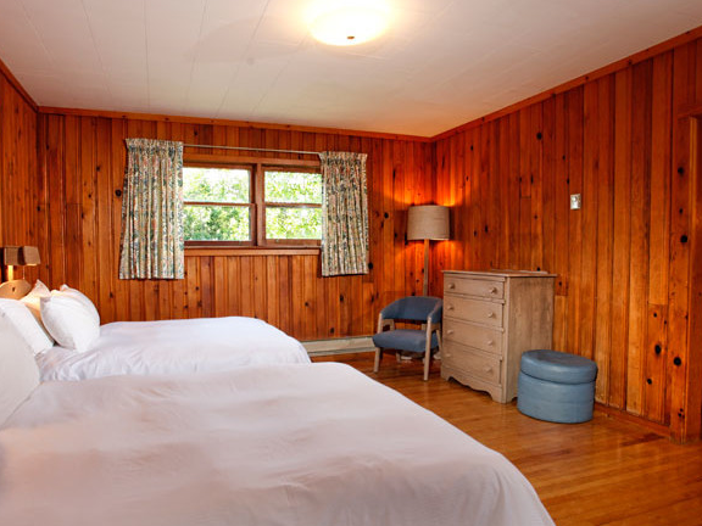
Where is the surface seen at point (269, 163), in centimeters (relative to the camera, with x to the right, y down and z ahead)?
(-86, -104, 478)

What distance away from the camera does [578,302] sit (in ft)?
12.2

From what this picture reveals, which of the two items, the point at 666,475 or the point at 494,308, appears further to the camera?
the point at 494,308

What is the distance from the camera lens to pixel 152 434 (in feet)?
4.58

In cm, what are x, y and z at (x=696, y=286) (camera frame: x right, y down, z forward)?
(213, 15, 295)

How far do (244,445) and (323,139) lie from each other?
4.16m

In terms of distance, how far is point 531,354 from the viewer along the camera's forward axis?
11.5ft

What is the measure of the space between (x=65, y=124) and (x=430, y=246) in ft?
13.1

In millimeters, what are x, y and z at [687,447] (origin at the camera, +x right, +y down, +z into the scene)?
(2041, 1126, 2868)

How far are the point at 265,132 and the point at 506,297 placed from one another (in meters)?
2.90

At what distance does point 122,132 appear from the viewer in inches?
168

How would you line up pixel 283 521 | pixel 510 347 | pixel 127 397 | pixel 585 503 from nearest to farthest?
pixel 283 521
pixel 127 397
pixel 585 503
pixel 510 347

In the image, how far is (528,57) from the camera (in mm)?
3277

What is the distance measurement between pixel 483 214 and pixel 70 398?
13.1 feet

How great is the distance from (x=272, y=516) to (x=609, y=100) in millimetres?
3651

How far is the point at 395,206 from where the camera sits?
211 inches

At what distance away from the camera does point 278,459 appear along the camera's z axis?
124 cm

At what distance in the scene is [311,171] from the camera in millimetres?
5017

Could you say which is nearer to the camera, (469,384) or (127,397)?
(127,397)

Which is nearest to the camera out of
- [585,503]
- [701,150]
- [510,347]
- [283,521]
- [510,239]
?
[283,521]

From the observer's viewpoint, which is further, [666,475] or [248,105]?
[248,105]

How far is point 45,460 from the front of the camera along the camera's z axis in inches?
46.0

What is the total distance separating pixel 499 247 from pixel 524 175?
72 cm
